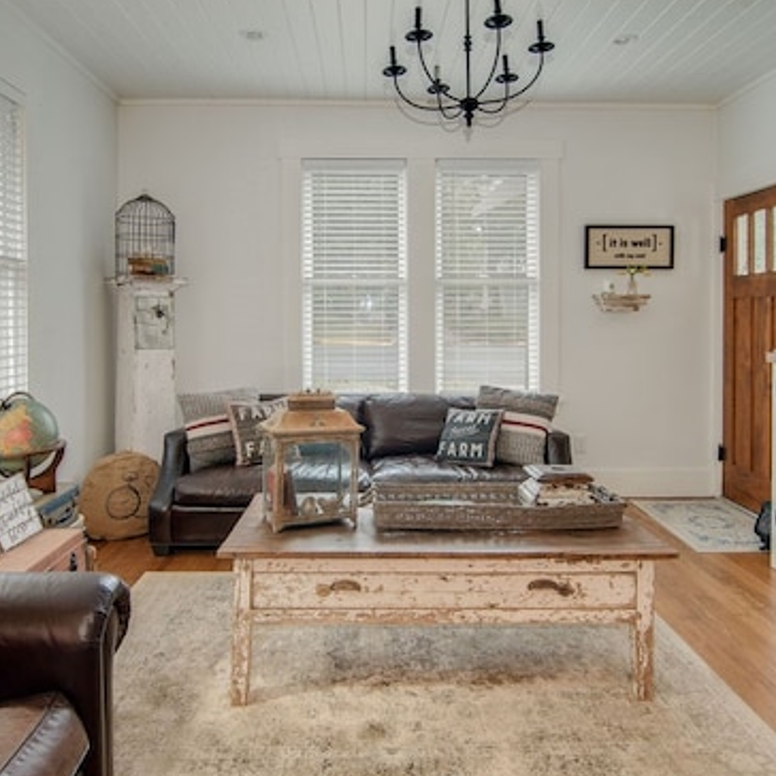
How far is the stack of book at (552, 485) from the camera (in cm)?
270.7
